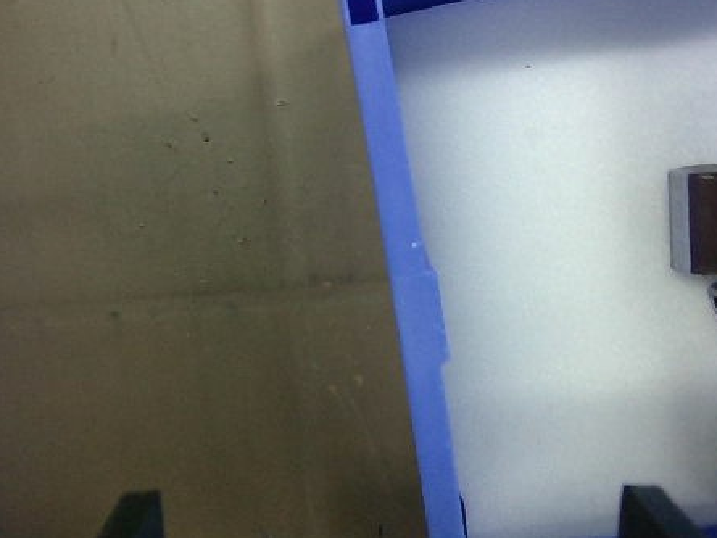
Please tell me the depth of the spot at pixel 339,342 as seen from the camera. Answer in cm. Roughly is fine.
About 37 centimetres
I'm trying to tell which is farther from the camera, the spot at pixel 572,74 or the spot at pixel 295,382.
The spot at pixel 295,382
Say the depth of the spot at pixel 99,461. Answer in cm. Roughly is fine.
About 39 centimetres
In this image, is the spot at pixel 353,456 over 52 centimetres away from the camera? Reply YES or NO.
NO
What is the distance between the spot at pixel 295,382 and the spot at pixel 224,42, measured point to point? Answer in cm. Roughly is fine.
About 17 centimetres
